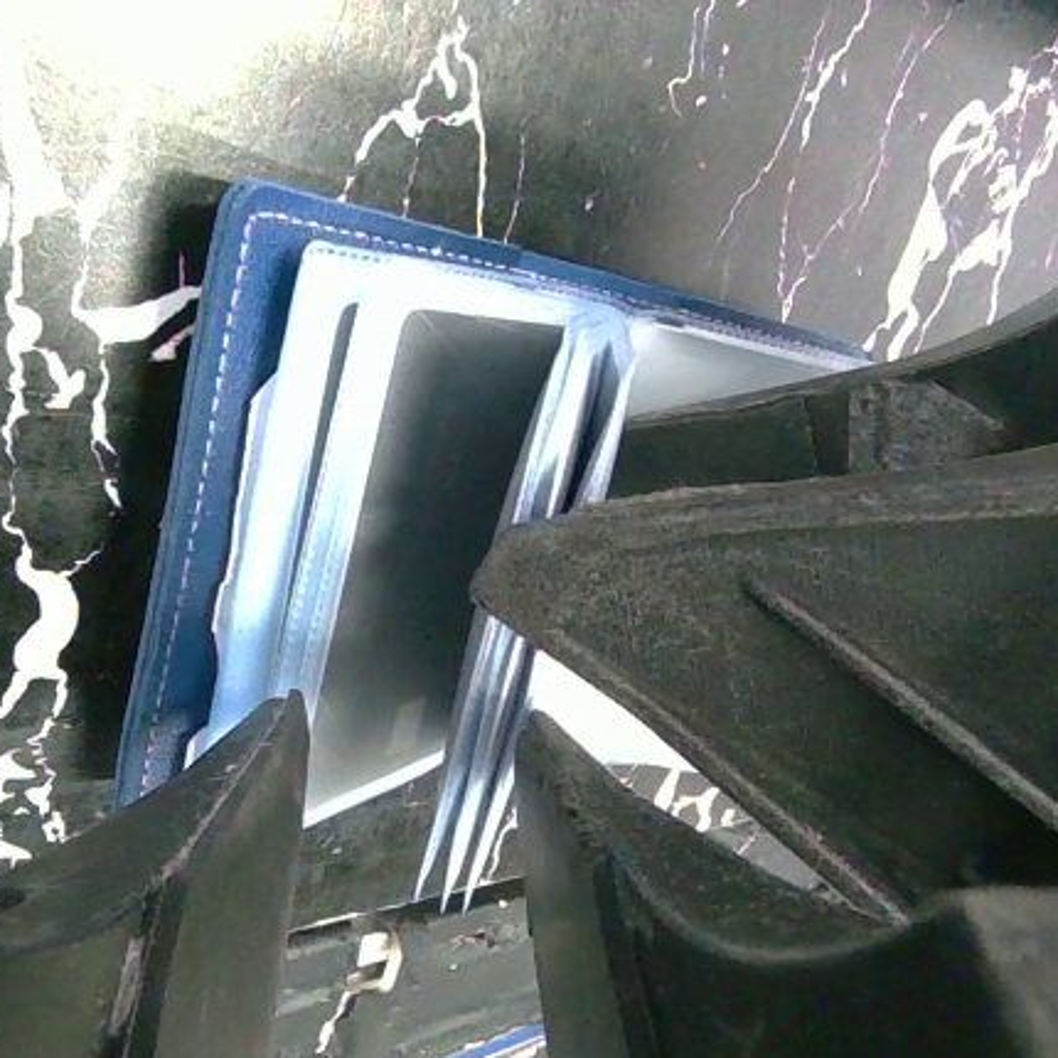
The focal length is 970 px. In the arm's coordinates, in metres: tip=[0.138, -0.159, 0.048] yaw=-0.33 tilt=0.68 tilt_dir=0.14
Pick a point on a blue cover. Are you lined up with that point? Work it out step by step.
Blue cover: pixel (269, 222)
Spot straight below the gripper: (314, 632)
Error right in the picture ≈ -0.005 m
Error up in the picture ≈ 0.070 m
Picture right, in the arm's axes = (cos(yaw), sin(yaw)) = (cos(-0.33), sin(-0.33)) = (0.946, -0.324)
Picture up, in the arm's axes = (-sin(yaw), cos(yaw)) = (0.324, 0.946)
Move = error right × picture right + error up × picture up = -0.005 × (0.946, -0.324) + 0.070 × (0.324, 0.946) = (0.018, 0.068) m
Target = tip + move = (0.138, -0.159) + (0.018, 0.068) = (0.156, -0.091) m
Distance to move = √(0.018² + 0.068²) = 0.070 m
Lined up (within 0.02 m)? 0.070 ≥ 0.02, so no
